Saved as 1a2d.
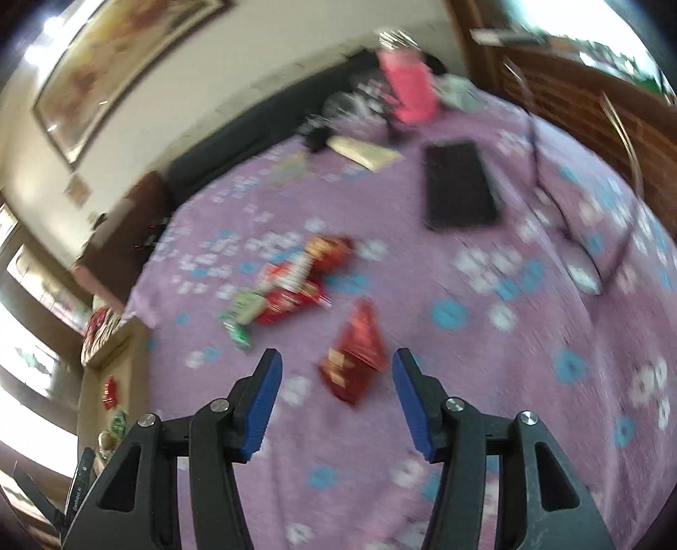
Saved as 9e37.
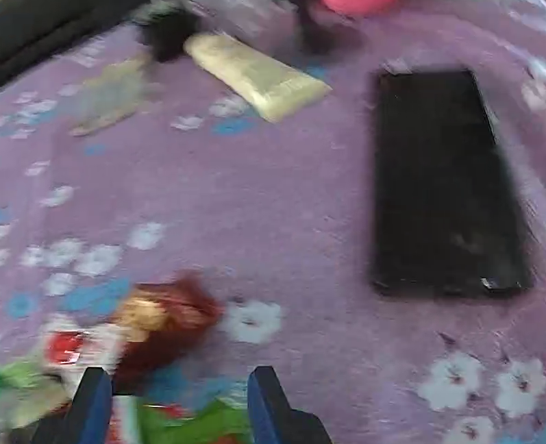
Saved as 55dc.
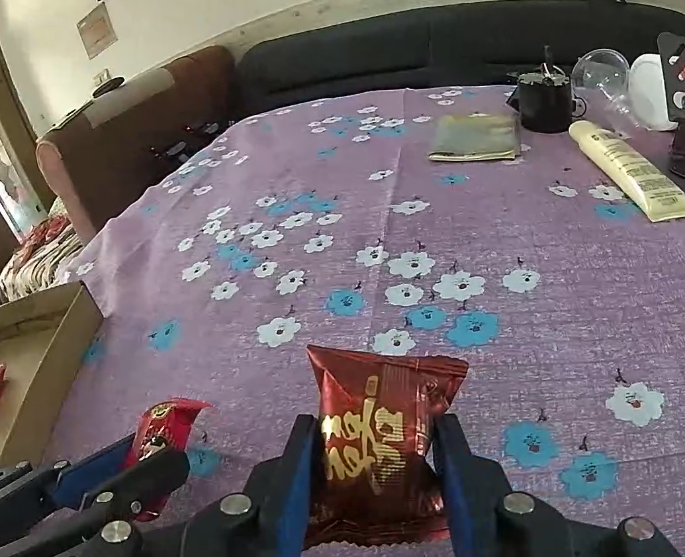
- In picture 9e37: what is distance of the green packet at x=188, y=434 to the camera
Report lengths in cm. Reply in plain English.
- Around 13.5 cm.
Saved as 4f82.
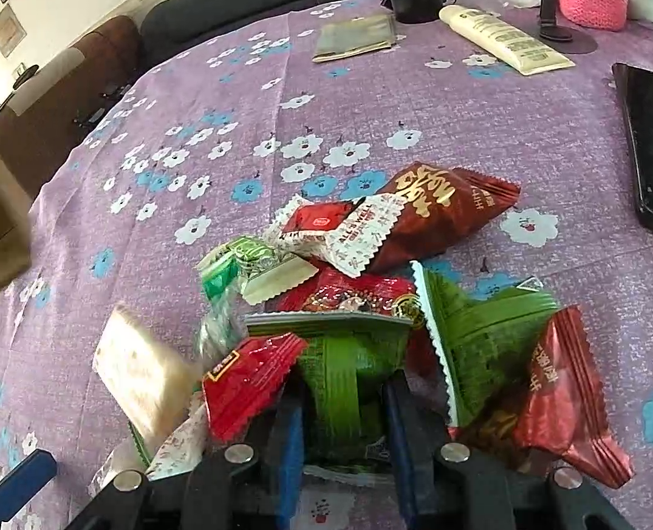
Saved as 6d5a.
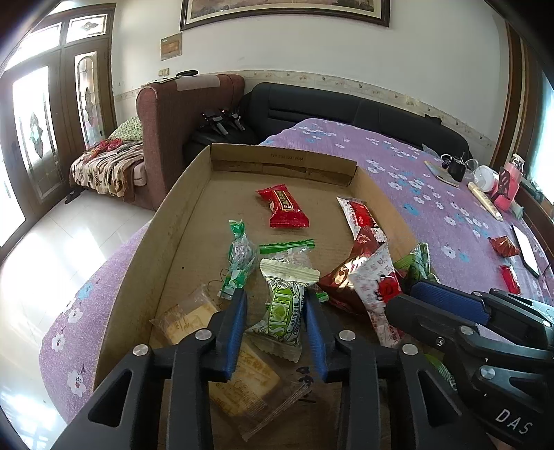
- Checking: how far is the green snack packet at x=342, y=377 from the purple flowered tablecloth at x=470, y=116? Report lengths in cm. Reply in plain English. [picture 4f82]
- ~18.3 cm
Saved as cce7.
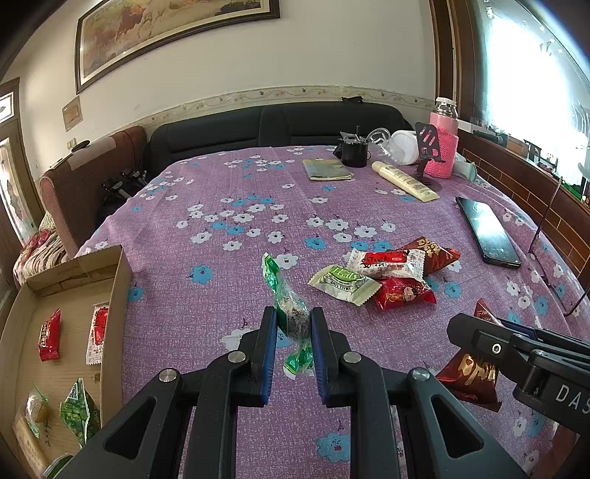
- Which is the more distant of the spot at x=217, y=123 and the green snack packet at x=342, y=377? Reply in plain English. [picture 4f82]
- Looks like the spot at x=217, y=123.
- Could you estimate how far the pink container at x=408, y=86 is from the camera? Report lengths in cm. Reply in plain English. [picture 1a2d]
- 31.8 cm.
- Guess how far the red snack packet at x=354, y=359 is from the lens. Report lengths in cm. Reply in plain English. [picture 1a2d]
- It's about 16.9 cm away.
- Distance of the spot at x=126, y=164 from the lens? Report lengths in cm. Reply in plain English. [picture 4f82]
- 32.5 cm.
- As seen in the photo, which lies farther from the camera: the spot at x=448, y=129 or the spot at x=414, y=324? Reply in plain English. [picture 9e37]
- The spot at x=448, y=129, it's more distant.
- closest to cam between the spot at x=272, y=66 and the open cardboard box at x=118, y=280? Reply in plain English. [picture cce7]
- The open cardboard box at x=118, y=280 is closer to the camera.
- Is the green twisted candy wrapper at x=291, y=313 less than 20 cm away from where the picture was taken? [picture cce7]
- yes
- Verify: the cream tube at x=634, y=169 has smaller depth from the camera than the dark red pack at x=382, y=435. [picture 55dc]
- no
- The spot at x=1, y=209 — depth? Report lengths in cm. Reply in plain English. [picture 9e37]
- I'd estimate 31.9 cm.
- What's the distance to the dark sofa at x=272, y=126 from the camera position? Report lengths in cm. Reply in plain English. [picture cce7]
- Around 123.6 cm.
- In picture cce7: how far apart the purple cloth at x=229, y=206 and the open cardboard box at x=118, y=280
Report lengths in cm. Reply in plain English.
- I'd say 19.5 cm.
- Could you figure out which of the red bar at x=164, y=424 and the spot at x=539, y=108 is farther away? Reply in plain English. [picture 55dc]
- The spot at x=539, y=108, by depth.
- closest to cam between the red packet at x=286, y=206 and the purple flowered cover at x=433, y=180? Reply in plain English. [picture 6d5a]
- Going with the red packet.
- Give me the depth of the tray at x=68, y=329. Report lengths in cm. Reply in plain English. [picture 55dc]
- The depth is 25.8 cm.
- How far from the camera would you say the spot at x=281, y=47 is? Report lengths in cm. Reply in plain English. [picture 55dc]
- About 144.0 cm.
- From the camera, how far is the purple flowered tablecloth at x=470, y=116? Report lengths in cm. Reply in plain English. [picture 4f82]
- About 20.6 cm.
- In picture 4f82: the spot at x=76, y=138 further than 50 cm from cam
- yes
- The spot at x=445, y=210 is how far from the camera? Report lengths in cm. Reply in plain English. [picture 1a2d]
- It's roughly 22.9 cm from the lens.
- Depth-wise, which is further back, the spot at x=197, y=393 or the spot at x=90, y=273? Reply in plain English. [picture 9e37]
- The spot at x=90, y=273 sits farther back.
